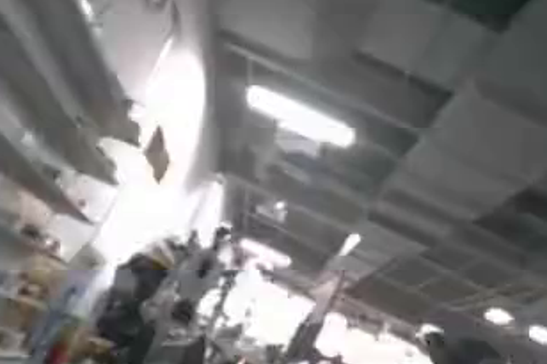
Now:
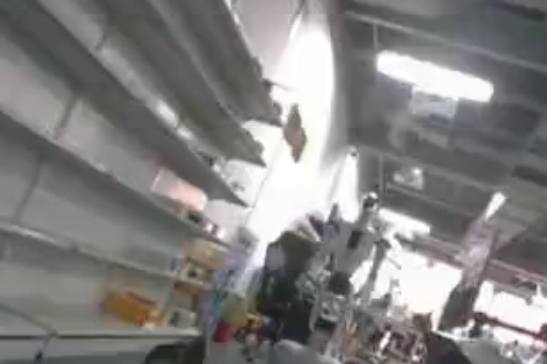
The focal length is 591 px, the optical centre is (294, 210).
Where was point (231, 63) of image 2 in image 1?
[88, 76]
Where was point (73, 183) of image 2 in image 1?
out of view
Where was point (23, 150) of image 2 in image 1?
out of view
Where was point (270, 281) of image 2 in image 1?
[116, 304]
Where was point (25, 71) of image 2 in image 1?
out of view
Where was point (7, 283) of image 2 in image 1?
out of view
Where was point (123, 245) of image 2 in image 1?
out of view
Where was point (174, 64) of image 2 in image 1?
[19, 70]
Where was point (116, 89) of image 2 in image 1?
out of view
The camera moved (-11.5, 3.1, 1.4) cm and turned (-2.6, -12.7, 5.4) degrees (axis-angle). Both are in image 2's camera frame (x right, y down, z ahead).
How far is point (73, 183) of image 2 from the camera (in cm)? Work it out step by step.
Same point in image 1: out of view, so can't triangulate
Depth by eye: about 258.5 cm
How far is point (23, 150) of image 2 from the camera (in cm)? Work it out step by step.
Same point in image 1: out of view, so can't triangulate
Depth by eye: about 217.2 cm
